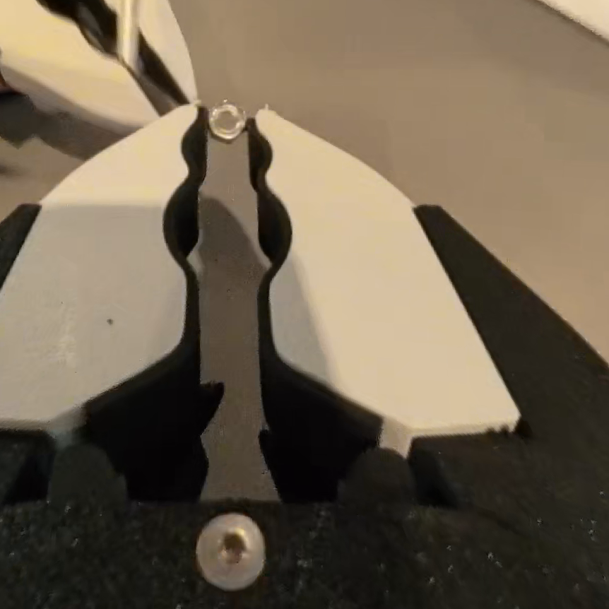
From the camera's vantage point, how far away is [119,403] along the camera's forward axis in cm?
6.7

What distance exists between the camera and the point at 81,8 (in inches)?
7.16

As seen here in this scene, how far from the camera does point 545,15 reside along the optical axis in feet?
1.142

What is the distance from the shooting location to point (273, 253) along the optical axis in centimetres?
10.6

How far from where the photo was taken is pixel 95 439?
67 mm

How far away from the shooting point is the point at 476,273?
0.284 ft

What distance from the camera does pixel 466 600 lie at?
0.055 m

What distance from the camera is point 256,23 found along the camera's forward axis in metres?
0.302
